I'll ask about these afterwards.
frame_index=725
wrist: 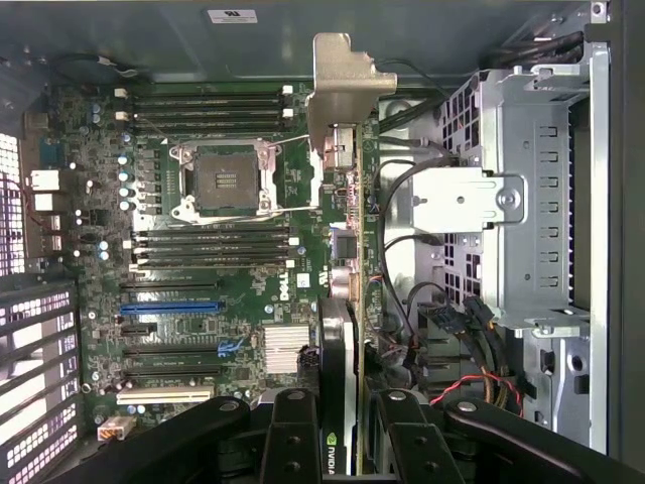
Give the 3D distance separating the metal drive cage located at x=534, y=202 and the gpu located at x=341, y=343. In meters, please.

approximately 0.226 meters

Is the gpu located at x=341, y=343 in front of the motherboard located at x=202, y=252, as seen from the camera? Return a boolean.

true

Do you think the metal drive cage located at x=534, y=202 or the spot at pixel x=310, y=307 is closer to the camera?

the metal drive cage located at x=534, y=202

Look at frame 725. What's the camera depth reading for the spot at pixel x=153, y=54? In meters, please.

approximately 0.305 meters

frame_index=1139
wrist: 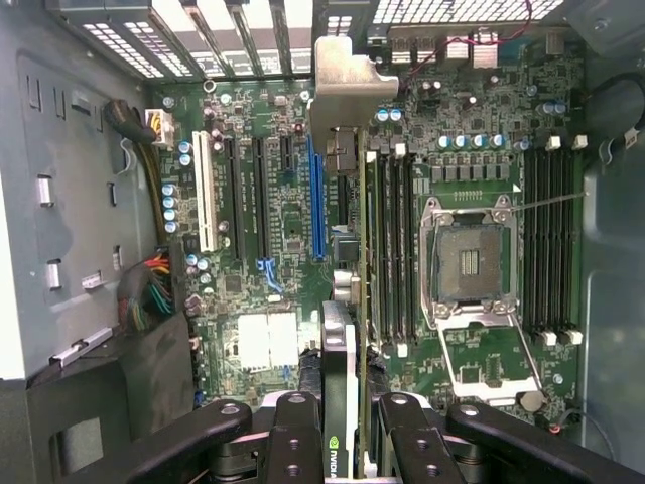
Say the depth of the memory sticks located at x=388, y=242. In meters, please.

approximately 0.303 meters

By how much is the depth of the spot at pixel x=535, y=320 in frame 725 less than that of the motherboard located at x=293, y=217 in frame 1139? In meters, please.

0.044 meters

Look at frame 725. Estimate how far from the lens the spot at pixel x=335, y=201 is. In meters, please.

approximately 0.362 meters

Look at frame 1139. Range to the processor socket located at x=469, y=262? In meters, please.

approximately 0.307 meters

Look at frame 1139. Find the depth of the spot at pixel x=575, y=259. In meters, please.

approximately 0.310 meters

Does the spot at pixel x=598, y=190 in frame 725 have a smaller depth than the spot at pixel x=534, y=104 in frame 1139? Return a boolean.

true

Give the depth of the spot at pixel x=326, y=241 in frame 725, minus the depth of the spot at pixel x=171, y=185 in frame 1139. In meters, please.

0.072 meters

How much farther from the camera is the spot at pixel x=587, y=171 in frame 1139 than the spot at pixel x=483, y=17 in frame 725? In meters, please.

0.046 meters

